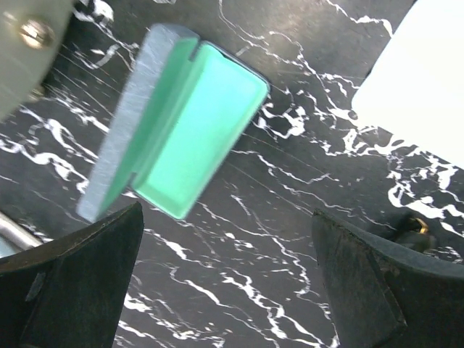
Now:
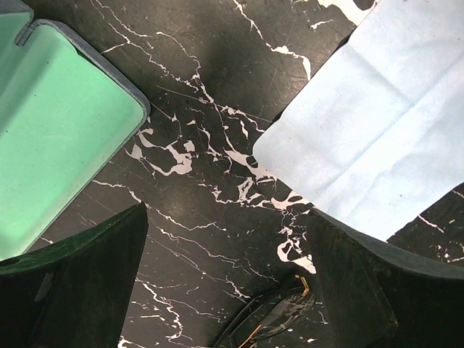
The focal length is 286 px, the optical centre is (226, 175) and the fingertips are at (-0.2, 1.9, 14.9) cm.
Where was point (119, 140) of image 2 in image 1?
[249, 115]
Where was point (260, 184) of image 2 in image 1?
[363, 134]
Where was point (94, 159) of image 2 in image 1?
[232, 133]
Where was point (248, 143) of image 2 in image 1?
[347, 100]
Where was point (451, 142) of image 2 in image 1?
out of view
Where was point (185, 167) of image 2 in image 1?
[299, 129]
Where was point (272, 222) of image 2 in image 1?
[379, 167]
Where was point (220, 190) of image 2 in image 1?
[329, 144]
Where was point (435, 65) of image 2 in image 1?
out of view
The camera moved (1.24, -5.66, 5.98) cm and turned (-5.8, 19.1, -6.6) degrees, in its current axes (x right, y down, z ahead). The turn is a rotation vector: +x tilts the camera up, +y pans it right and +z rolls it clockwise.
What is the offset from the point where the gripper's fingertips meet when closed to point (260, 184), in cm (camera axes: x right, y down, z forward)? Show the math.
In image 1: (363, 134)
Lens distortion: small
Corrected for the turn = (363, 134) rotated by (5.8, -19.1, 6.6) degrees = (265, 119)
Parallax in y = 119 - 184 = -65 px
Pixels from centre = 119 - 175 = -56 px
Depth = (focal length * move down - pixels from centre * move ahead) / parallax = (286 * (-5.66) - (-56) * 5.98) / (-65) = (-1618.76 - (-334.88)) / (-65) = -1283.88 / (-65) = 19.8 cm
Right of the camera = (x - centre x) * depth / focal length = (260 - 226) * 19.8 / 286 = 2.4 cm
Down from the camera = (y - centre y) * depth / focal length = (184 - 175) * 19.8 / 286 = 0.6 cm
From the fingertips = (right, down, depth) - fingertips = (2.4, 0.6, 19.8) - (-0.2, 1.9, 14.9) = (2.6, -1.3, 4.9) cm
Is that point where the fingertips would close? no
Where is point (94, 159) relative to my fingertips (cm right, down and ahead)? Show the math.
In image 1: (232, 133)
Lens distortion: small
Corrected for the turn = (232, 133) rotated by (5.8, -19.1, 6.6) degrees = (140, 95)
Parallax in y = 95 - 159 = -64 px
Pixels from centre = 95 - 175 = -80 px
Depth = (focal length * move down - pixels from centre * move ahead) / parallax = (286 * (-5.66) - (-80) * 5.98) / (-64) = (-1618.76 - (-478.4)) / (-64) = -1140.36 / (-64) = 17.8 cm
Right of the camera = (x - centre x) * depth / focal length = (94 - 226) * 17.8 / 286 = -8.2 cm
Down from the camera = (y - centre y) * depth / focal length = (159 - 175) * 17.8 / 286 = -1.0 cm
From the fingertips = (right, down, depth) - fingertips = (-8.2, -1.0, 17.8) - (-0.2, 1.9, 14.9) = (-8.0, -2.9, 2.9) cm
Is that point where the fingertips would close? no
